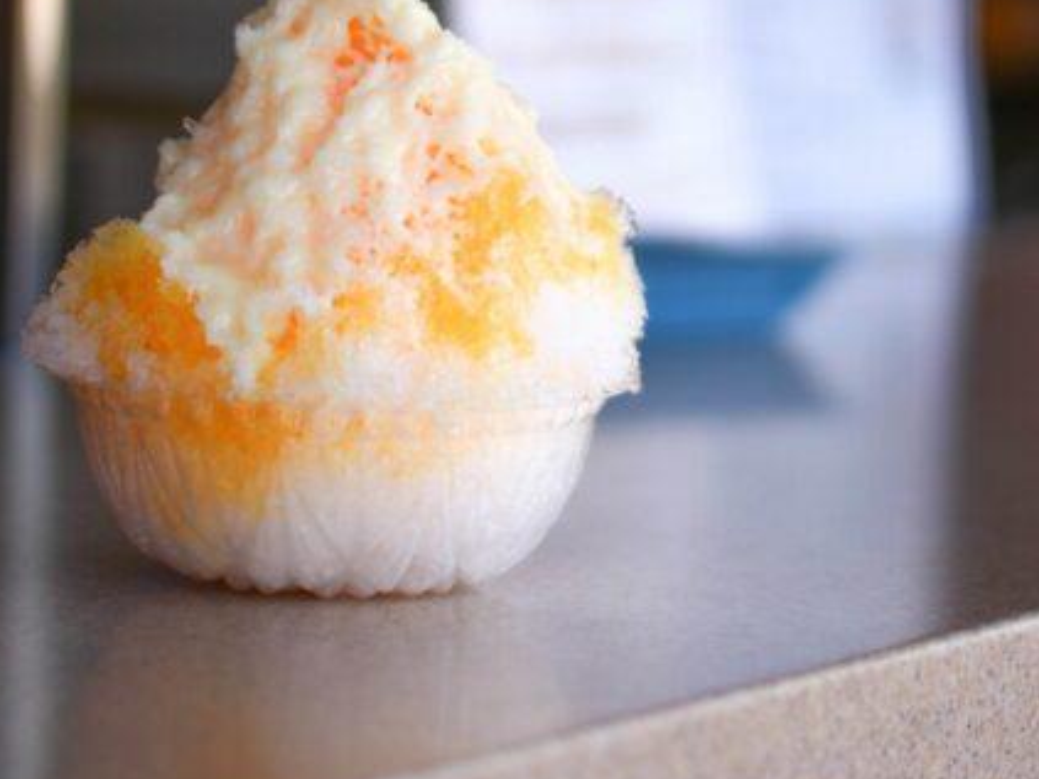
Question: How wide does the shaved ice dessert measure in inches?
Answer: It measures about 5.5 in.

